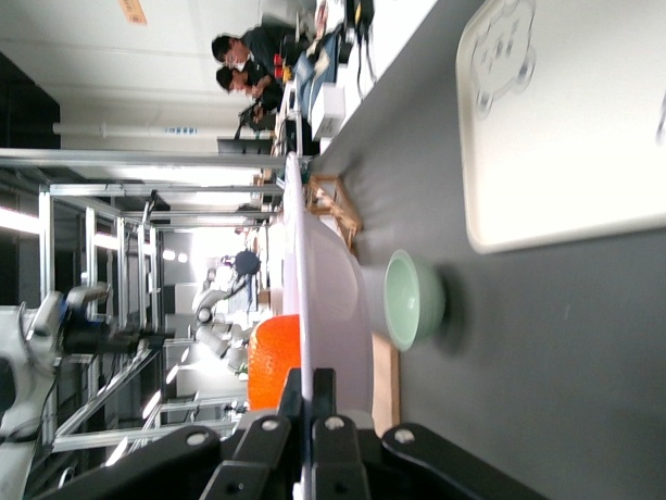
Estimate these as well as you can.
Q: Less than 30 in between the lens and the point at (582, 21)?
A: yes
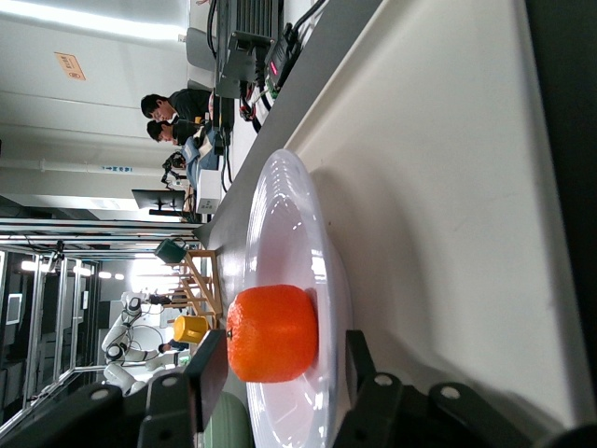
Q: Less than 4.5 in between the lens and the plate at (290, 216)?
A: no
